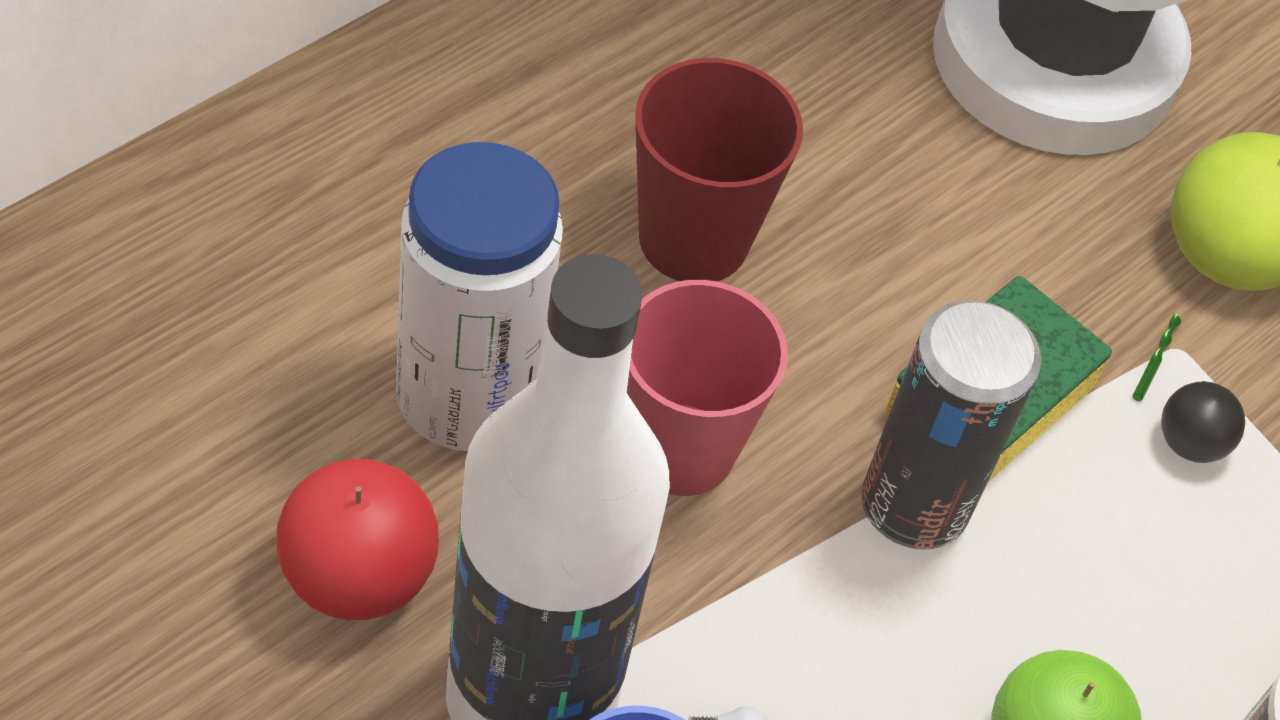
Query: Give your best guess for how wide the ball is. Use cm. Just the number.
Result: 3.8
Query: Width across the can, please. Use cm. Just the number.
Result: 5.2
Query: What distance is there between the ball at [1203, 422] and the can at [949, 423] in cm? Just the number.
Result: 17.4
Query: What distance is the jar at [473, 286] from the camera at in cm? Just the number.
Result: 89.8
